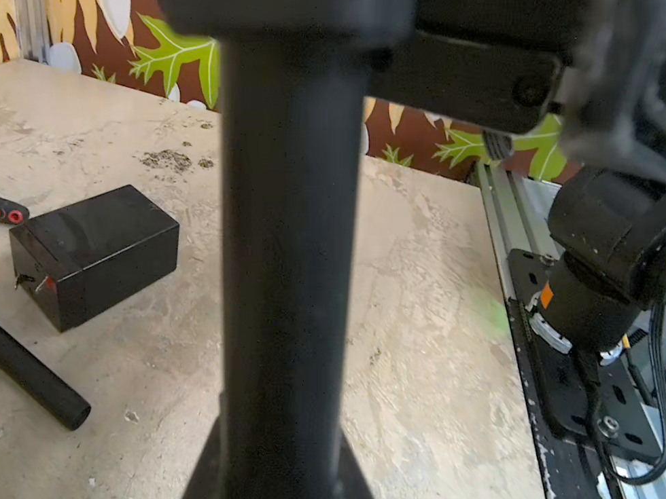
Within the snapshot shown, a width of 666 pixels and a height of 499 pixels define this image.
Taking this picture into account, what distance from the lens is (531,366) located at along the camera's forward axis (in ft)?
1.316

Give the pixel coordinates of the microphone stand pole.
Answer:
[292, 242]

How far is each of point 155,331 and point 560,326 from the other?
31.9 cm

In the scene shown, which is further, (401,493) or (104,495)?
(401,493)

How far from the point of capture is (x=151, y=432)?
10.93 inches

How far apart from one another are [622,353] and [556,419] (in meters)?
0.110

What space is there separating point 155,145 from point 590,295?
45.9 centimetres

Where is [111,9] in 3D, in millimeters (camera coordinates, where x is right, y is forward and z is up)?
(-352, 647, 355)

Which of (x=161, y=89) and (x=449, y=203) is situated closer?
(x=449, y=203)

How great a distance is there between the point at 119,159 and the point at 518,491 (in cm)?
45.2

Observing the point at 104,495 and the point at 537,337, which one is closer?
the point at 104,495

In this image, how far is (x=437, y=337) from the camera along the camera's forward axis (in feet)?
1.313

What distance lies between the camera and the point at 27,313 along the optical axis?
311 millimetres

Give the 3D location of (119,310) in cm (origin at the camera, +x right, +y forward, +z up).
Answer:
(-16.0, 33.3, -4.2)

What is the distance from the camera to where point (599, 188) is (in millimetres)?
355

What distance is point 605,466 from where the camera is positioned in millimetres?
344

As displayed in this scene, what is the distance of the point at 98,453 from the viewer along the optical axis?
0.853 feet

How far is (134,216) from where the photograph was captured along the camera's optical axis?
34.3cm

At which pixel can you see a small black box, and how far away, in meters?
(95, 256), 0.301 meters
